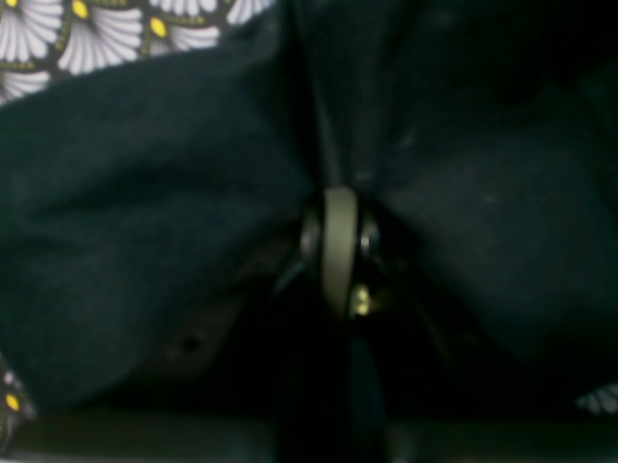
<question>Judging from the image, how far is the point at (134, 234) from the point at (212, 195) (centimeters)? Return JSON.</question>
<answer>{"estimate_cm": 2.7}</answer>
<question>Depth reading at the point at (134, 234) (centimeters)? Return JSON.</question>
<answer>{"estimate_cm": 11.2}</answer>
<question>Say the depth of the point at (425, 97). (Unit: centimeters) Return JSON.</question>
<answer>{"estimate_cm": 10.3}</answer>
